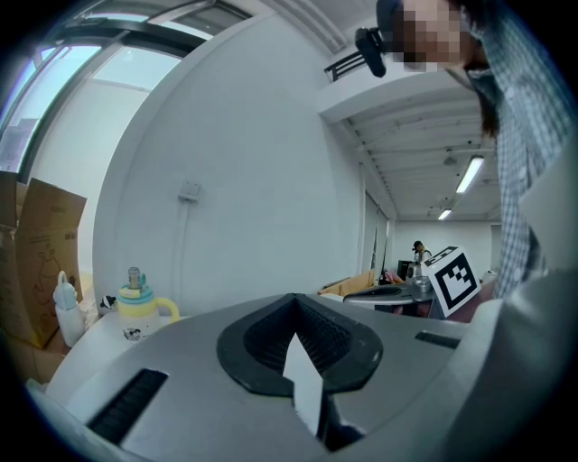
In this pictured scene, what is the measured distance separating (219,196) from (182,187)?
0.16 meters

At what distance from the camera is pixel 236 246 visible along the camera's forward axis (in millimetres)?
632

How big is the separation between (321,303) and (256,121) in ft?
3.14

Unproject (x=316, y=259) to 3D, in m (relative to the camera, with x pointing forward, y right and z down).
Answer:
(1.065, 0.207, 0.241)

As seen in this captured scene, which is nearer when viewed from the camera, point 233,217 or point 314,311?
point 314,311

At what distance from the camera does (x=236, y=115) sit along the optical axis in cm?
59.7

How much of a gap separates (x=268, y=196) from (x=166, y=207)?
1.664 feet

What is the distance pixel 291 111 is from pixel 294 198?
736mm

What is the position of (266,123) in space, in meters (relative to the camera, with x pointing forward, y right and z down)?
(0.736, -0.153, -0.683)

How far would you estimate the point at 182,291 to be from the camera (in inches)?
18.00

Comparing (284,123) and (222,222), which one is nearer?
(222,222)

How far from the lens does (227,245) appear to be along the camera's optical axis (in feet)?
1.98

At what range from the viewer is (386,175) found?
2.49 meters

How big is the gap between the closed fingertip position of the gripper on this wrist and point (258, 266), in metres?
0.64

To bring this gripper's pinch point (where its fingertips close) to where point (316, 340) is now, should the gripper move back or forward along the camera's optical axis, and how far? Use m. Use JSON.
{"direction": "back", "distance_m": 0.034}

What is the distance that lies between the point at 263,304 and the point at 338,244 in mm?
1343

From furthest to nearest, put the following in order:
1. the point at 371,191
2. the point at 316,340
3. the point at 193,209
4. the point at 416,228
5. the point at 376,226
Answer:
the point at 416,228, the point at 376,226, the point at 371,191, the point at 193,209, the point at 316,340

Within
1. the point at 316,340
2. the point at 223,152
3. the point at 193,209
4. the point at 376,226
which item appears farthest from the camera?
the point at 376,226

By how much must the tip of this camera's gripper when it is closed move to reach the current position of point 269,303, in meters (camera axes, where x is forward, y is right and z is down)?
(-0.020, -0.023, 0.000)

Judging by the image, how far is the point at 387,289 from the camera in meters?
0.19

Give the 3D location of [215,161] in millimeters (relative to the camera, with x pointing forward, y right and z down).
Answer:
(555, -354, -318)

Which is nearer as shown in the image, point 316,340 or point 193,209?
point 316,340

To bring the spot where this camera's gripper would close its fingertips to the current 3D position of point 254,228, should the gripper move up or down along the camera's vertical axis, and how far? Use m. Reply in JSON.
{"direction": "up", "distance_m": 0.057}

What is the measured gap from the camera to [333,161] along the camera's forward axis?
1.30m

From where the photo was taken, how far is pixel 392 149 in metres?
1.70

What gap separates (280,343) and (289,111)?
1.28 metres

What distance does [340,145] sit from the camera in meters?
1.44
